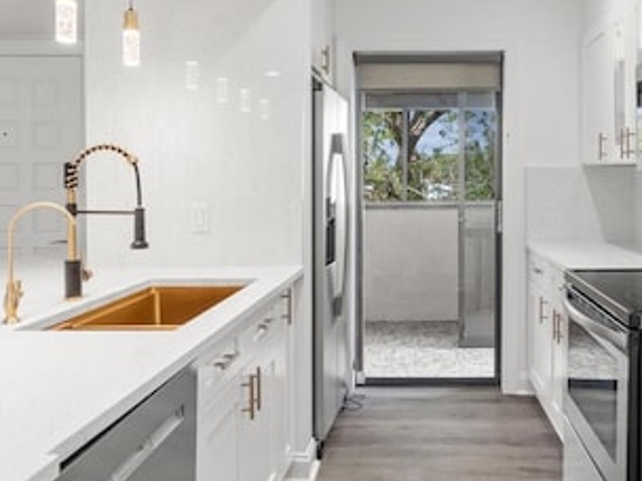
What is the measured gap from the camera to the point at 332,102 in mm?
3179

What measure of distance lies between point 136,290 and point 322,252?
849 millimetres

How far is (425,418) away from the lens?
3.57 meters

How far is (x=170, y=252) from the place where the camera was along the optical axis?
9.83 feet

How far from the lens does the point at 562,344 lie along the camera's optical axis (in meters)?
2.89

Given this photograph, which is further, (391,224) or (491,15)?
(391,224)

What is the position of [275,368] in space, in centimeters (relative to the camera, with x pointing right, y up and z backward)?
(-15, -46, -252)

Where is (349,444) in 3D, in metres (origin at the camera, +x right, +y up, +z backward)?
(0.16, -0.97, -3.29)

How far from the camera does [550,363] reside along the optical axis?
326cm

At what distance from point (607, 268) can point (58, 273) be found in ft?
7.38

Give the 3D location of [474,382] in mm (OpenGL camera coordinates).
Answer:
(977, -885, -4129)

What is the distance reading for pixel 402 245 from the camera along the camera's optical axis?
571 centimetres

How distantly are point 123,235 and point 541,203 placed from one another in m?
2.30

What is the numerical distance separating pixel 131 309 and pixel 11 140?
2.56m

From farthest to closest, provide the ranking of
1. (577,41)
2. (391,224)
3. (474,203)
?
(391,224) → (474,203) → (577,41)

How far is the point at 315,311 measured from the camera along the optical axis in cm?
305

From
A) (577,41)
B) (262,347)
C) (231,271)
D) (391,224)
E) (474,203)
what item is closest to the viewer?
(262,347)

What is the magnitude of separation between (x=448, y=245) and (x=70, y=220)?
3.93 m

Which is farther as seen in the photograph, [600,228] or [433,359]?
[433,359]

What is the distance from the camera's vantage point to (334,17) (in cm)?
393

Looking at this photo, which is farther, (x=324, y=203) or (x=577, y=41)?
(x=577, y=41)

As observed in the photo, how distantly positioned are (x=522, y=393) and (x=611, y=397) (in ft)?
6.77

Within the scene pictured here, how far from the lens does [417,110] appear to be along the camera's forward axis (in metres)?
5.05
